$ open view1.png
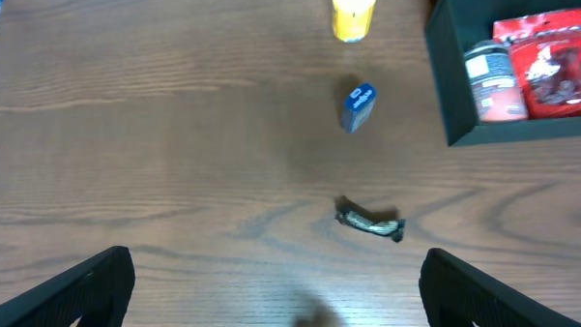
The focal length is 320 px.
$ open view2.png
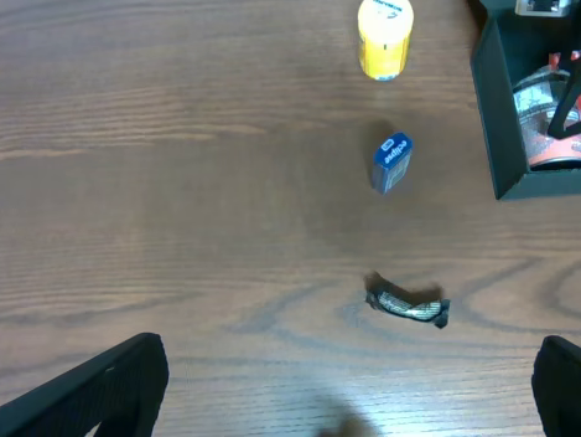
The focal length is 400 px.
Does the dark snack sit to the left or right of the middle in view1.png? Right.
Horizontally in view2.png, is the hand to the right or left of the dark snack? Left.
